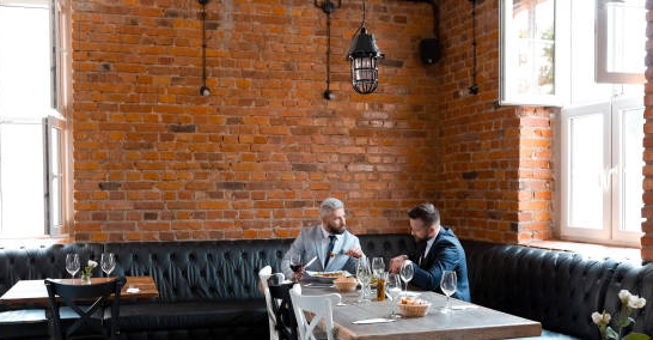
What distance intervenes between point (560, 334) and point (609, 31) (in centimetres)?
188

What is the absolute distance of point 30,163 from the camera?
6.39 meters

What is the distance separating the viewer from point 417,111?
6924 mm

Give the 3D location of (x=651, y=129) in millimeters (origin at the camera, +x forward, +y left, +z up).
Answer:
(4360, -1944, 240)

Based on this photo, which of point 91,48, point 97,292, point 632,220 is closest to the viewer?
point 97,292

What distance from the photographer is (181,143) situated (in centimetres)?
626

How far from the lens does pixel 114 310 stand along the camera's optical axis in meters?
4.38

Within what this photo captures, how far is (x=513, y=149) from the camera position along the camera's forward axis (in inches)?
227

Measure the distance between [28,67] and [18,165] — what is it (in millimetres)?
862

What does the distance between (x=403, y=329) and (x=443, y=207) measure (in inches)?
148

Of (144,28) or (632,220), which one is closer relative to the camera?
(632,220)

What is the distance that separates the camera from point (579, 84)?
560 cm

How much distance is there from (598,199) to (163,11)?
3.82m

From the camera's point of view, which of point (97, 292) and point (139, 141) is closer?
point (97, 292)

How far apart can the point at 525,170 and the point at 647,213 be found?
1394 millimetres

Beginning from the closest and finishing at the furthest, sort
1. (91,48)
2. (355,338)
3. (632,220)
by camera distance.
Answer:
(355,338) → (632,220) → (91,48)

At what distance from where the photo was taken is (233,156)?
638 centimetres

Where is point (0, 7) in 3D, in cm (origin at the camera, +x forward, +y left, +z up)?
(630, 280, 139)

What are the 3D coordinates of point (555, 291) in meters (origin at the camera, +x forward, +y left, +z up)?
(4.78, -1.50, -0.80)

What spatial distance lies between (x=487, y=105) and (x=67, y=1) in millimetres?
3669

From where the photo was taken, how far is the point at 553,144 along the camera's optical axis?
579 centimetres

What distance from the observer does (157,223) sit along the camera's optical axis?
620 cm

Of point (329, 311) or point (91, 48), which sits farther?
point (91, 48)
